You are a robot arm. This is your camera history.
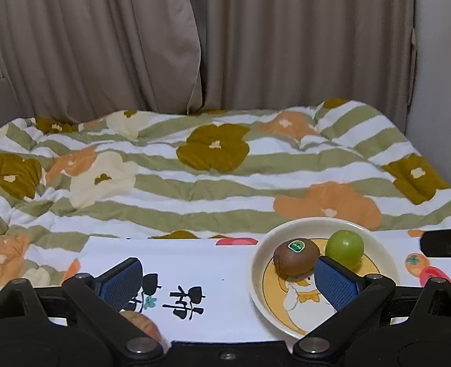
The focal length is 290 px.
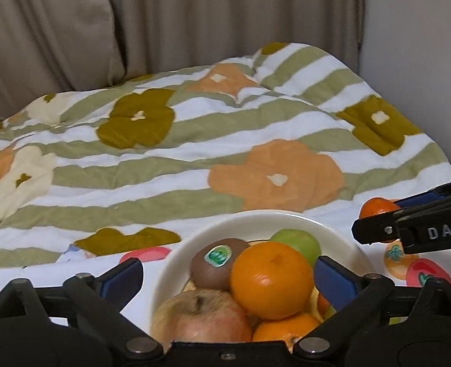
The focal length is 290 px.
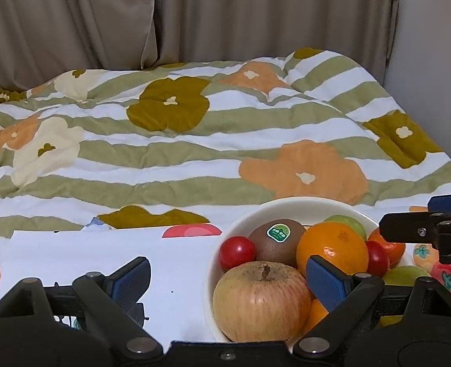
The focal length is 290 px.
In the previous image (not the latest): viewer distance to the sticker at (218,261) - 24cm
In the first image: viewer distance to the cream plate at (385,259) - 34cm
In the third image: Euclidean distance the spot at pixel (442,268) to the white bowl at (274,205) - 22cm
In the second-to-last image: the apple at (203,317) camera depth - 17cm
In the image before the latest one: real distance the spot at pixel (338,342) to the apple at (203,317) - 13cm
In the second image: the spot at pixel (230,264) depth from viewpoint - 23cm
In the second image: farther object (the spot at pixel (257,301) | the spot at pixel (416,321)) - the spot at pixel (257,301)
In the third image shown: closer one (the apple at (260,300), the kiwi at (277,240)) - the apple
